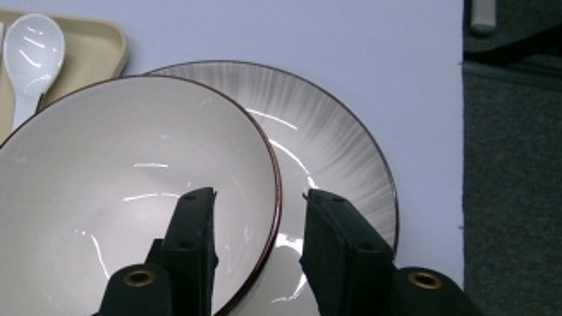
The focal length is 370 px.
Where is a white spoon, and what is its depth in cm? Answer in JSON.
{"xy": [35, 36], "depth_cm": 30.5}
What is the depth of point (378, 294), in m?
0.078
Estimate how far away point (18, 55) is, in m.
0.304
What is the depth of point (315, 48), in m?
0.325
